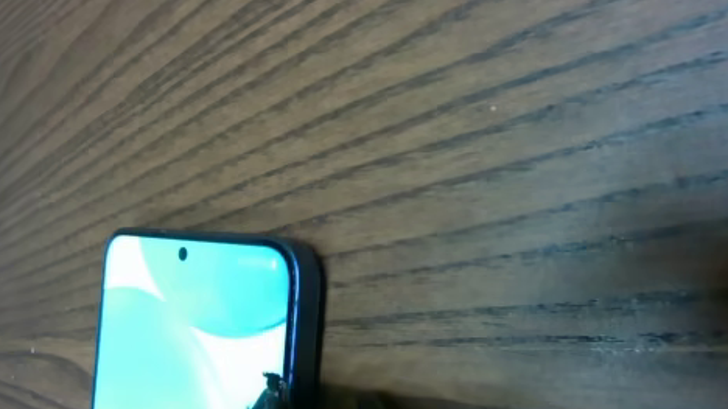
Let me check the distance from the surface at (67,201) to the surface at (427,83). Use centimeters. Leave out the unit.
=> 14.0
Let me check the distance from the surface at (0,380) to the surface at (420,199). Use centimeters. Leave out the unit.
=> 19.4
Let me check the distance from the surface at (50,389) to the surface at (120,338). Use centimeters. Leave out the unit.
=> 6.6
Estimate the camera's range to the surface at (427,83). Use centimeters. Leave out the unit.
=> 10.0
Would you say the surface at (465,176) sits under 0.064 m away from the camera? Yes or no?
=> No
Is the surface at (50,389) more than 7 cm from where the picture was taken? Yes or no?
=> Yes
